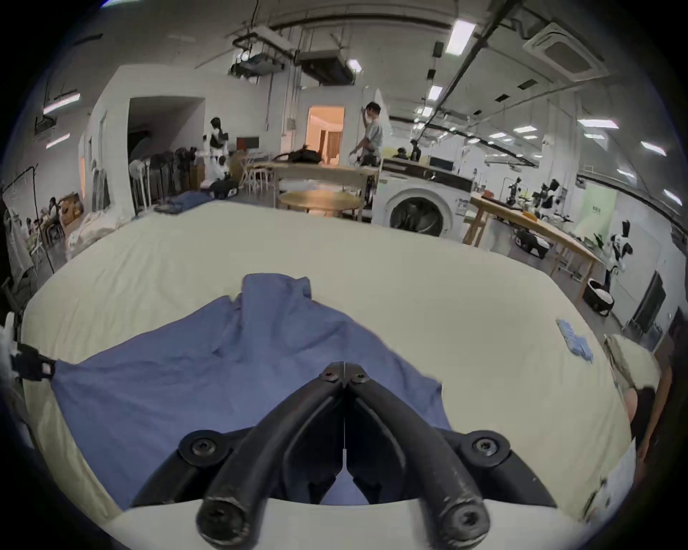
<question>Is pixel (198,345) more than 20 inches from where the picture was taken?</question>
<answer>No.</answer>
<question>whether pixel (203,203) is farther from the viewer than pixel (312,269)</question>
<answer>Yes.</answer>
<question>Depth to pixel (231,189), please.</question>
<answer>Roughly 121.5 inches.</answer>
